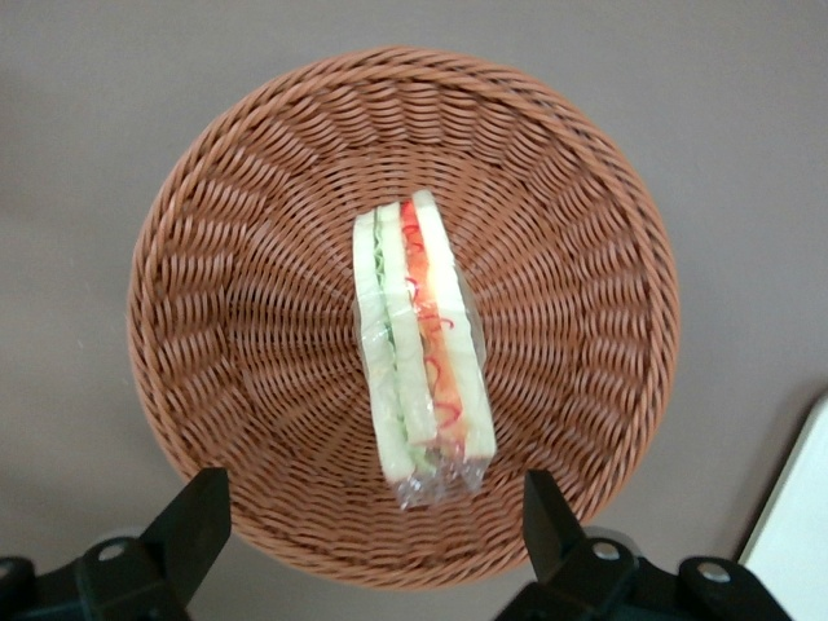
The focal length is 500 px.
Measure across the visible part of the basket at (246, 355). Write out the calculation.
Real size ≈ 28.7 cm
Opposite edges: (210, 124), (596, 510)
Apparent size = √((596 − 210)² + (510 − 124)²) = 546 px
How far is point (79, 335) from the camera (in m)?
0.321
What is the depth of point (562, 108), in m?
0.243
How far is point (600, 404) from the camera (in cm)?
29.0
